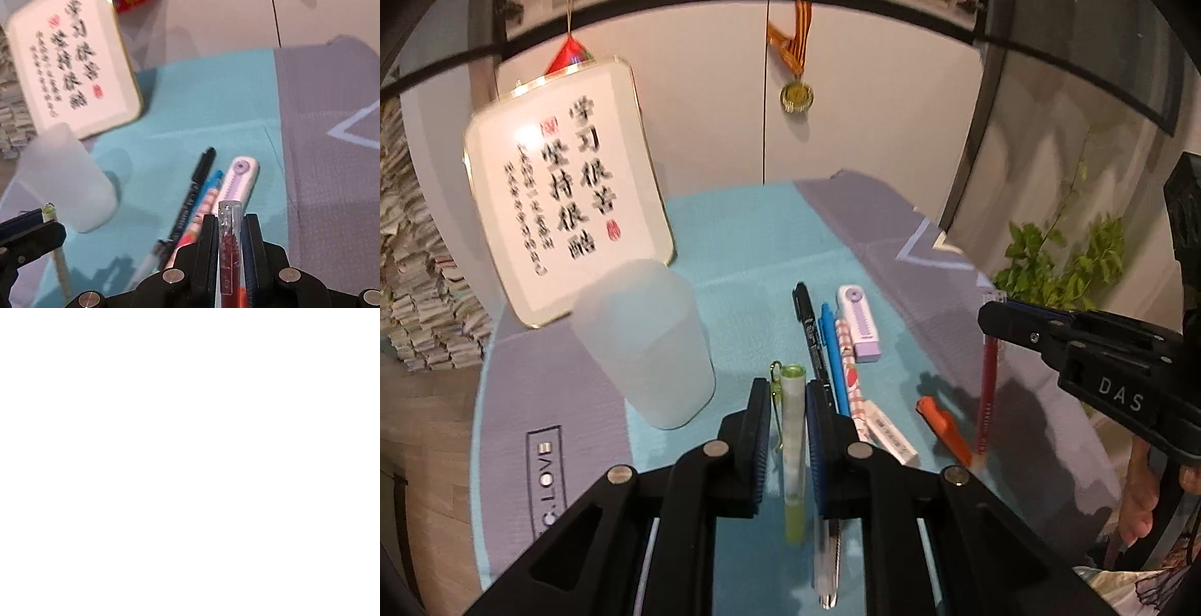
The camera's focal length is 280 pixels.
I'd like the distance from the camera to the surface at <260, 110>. 32.2 centimetres
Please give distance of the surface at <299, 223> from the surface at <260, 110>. 15.7 centimetres
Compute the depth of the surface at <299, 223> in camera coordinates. 21.1 centimetres
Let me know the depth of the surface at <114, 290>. 22.4 centimetres
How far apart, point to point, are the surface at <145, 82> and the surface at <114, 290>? 34.5 centimetres
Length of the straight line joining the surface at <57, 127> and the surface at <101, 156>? 10.7 centimetres
